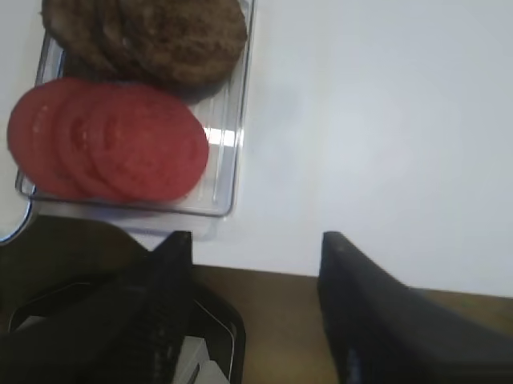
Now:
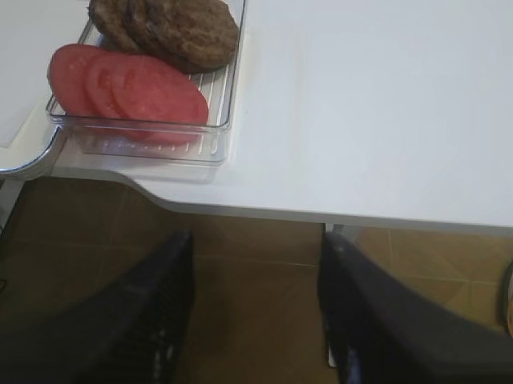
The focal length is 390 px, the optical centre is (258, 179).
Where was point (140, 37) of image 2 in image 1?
[117, 58]
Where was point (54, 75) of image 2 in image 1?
[16, 146]
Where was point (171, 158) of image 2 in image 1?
[168, 210]
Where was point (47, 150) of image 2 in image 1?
[27, 220]
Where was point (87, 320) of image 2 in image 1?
on the gripper
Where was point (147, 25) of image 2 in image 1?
[125, 42]
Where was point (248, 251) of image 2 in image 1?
hidden
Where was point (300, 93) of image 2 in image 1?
[318, 113]
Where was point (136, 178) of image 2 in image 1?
[130, 233]
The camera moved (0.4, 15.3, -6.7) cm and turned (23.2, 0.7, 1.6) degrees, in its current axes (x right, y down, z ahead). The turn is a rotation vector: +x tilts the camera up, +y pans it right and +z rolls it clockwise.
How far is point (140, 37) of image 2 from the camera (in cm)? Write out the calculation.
Match in image 1: (117, 58)
Lens distortion: small
Without the rotation = (117, 58) rotated by (-23.2, -0.7, -1.6) degrees = (116, 223)
Disparity in y = 223 - 37 = 186 px
Pixels from centre = 223 - 179 = 44 px
Depth = (focal length * move down - pixels from centre * move ahead) / disparity = (390 * 15.3 - 44 * (-6.7)) / 186 = (5967 - (-294.8)) / 186 = 6261.8 / 186 = 33.7 cm
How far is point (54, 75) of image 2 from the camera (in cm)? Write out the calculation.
Match in image 1: (16, 146)
Lens distortion: small
Without the rotation = (16, 146) rotated by (-23.2, -0.7, -1.6) degrees = (-3, 316)
Disparity in y = 316 - 75 = 241 px
Pixels from centre = 316 - 179 = 137 px
Depth = (focal length * move down - pixels from centre * move ahead) / disparity = (390 * 15.3 - 137 * (-6.7)) / 241 = (5967 - (-917.9)) / 241 = 6884.9 / 241 = 28.6 cm
